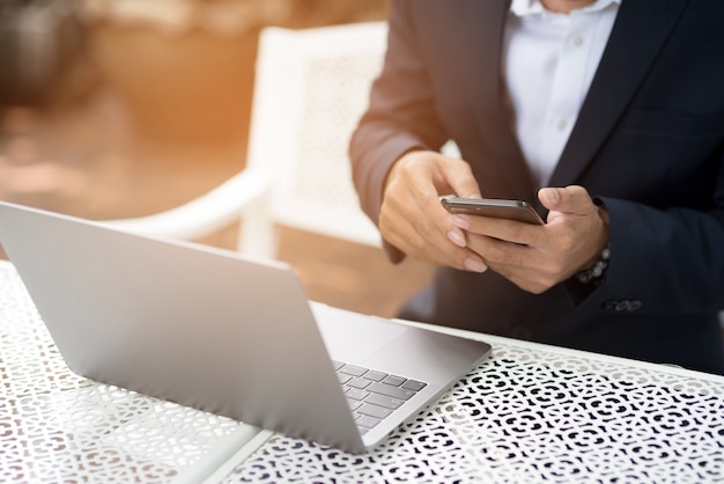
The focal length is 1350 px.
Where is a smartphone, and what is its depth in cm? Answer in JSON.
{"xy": [492, 209], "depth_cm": 167.4}
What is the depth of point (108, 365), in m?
1.62
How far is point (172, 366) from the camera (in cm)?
156.1
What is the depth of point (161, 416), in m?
1.58
